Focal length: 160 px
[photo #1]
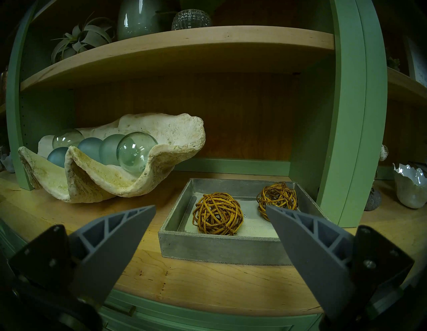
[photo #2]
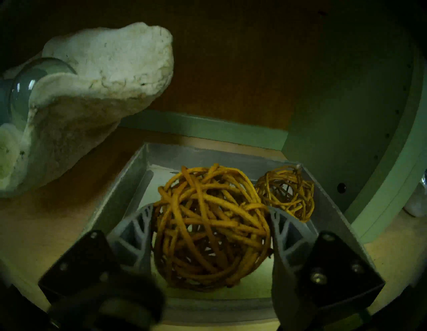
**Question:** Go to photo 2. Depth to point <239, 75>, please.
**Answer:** 0.349 m

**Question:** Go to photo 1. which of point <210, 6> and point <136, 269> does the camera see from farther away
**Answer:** Point <210, 6>

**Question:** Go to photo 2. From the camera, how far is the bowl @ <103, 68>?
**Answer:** 0.177 m

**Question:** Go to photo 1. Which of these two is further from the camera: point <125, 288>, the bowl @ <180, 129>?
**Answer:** The bowl @ <180, 129>

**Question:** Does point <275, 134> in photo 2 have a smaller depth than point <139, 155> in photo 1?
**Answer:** Nope

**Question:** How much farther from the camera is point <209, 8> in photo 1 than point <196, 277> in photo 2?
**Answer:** 0.210 m

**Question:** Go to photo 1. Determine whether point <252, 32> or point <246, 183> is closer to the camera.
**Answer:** Point <252, 32>

